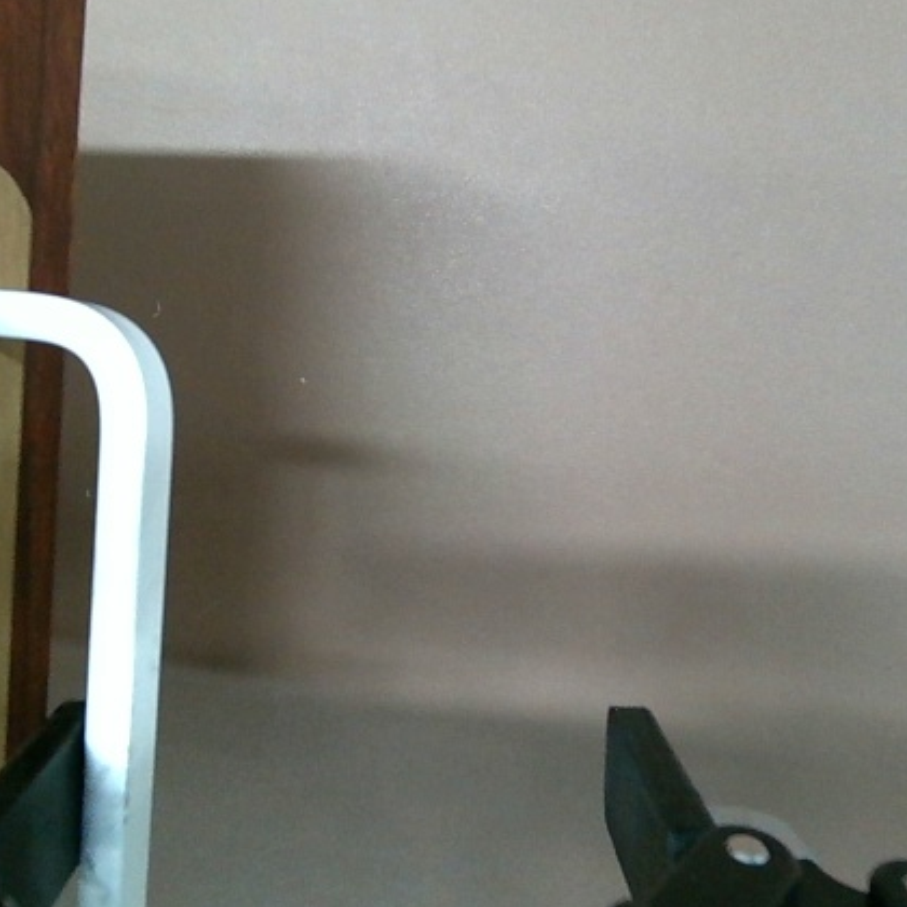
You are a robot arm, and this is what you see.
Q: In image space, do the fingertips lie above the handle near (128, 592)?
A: No.
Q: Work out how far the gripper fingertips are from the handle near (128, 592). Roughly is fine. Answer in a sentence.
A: The Euclidean distance from the gripper fingertips to the handle near (128, 592) is 2 in.
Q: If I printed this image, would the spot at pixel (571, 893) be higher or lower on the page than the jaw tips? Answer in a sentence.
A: In the image, the spot at pixel (571, 893) appears lower than the jaw tips.
